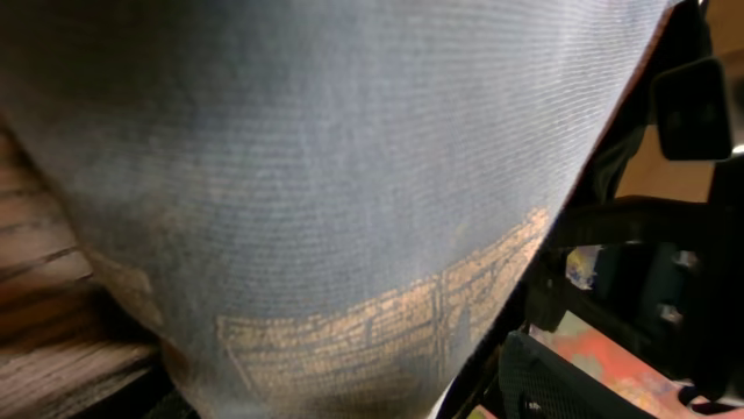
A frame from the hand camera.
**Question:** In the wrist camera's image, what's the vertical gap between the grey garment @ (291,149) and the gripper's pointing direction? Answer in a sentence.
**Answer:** The grey garment @ (291,149) is 5.5 cm up.

